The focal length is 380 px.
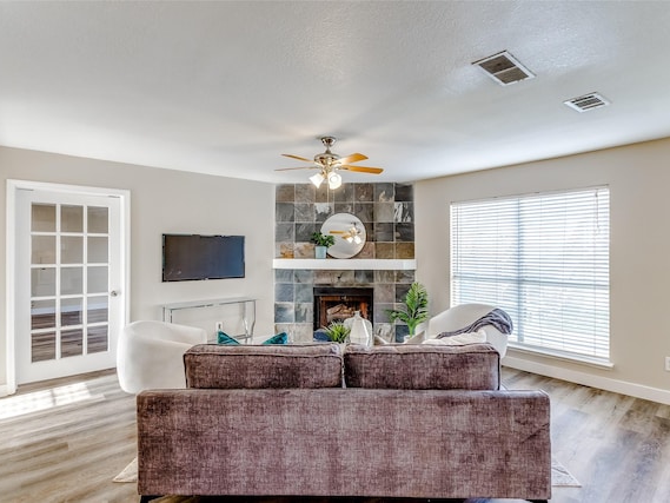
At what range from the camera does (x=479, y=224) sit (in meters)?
4.66

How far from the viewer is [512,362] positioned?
4319 millimetres

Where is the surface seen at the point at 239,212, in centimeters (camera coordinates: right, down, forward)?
(-128, -53, 527)

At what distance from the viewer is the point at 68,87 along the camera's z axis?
2351 millimetres

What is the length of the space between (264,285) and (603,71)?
450 centimetres

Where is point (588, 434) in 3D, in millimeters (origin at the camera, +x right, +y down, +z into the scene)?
(1836, 1322, 2707)

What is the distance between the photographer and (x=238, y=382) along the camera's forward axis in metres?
1.94

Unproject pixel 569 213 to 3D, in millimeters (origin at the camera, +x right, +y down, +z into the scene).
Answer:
(2413, -387, 3852)

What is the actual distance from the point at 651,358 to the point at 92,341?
5.54m

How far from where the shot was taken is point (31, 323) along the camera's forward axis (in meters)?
3.95

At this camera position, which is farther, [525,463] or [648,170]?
[648,170]

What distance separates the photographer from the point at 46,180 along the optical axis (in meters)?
3.90

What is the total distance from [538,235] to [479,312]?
1.21m

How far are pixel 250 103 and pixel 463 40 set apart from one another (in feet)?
4.58

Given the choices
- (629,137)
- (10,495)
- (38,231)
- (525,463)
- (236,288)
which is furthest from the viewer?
(236,288)

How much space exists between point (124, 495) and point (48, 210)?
3.12 meters

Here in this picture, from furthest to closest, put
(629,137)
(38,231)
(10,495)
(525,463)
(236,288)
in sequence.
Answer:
(236,288), (38,231), (629,137), (10,495), (525,463)

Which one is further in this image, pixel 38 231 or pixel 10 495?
pixel 38 231

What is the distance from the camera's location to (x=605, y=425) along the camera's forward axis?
9.27ft

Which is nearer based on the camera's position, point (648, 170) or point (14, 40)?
point (14, 40)

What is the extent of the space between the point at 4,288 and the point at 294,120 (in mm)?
3143

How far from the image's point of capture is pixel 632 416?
117 inches

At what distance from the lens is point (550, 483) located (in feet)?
5.82
